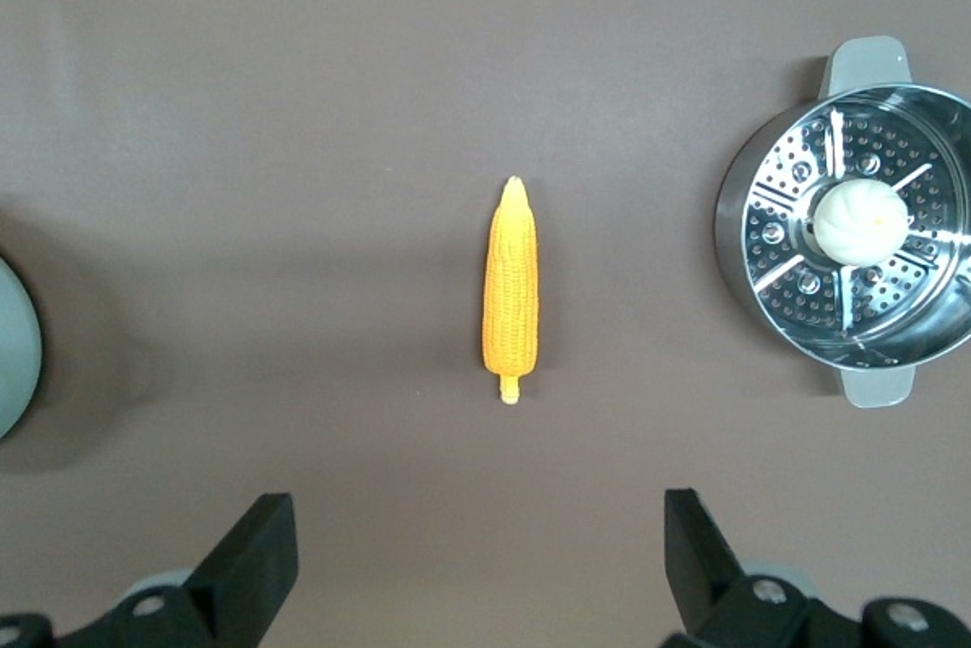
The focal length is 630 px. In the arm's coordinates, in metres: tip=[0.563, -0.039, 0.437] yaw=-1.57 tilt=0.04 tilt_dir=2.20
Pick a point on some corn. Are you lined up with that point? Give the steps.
Corn: pixel (510, 286)
Where the gripper would land: (520, 279)
Error right in the image ≈ -0.009 m
Error up in the image ≈ -0.006 m
Image right, in the arm's axes = (cos(yaw), sin(yaw)) = (cos(-1.57), sin(-1.57)) = (0.001, -1.000)
Image up, in the arm's axes = (-sin(yaw), cos(yaw)) = (1.000, 0.001)
Move = error right × image right + error up × image up = -0.009 × (0.001, -1.000) + (-0.006) × (1.000, 0.001) = (-0.006, 0.009) m
Goal = tip + move = (0.563, -0.039) + (-0.006, 0.009) = (0.557, -0.030) m
Distance to move = √((-0.006)² + 0.009²) = 0.011 m
Lined up (within 0.02 m)? 0.011 < 0.02, so yes
